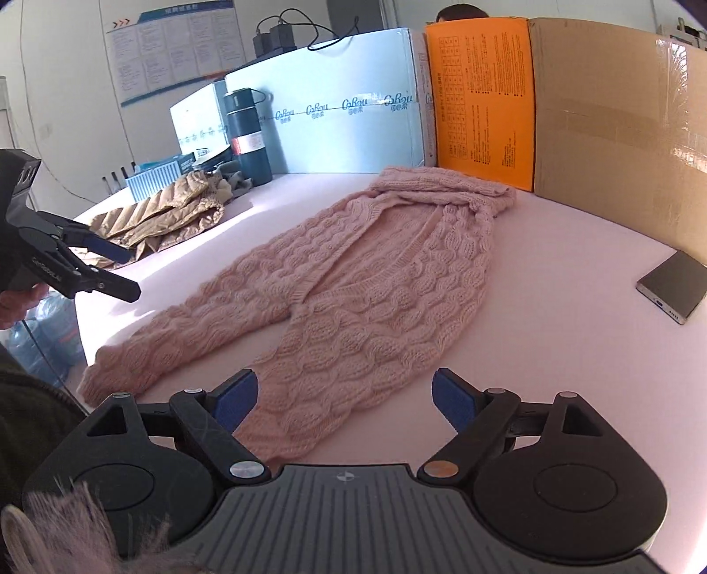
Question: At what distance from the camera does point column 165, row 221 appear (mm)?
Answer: 496 mm.

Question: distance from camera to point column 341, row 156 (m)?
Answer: Point column 341, row 156 sits about 0.631 m away.

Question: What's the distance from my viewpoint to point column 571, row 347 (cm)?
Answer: That's 20.4 cm.

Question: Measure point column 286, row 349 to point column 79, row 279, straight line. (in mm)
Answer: Just about 235 mm.

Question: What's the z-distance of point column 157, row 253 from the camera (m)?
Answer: The camera is 0.482 m from point column 157, row 253.

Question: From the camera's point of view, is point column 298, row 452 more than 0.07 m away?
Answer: Yes

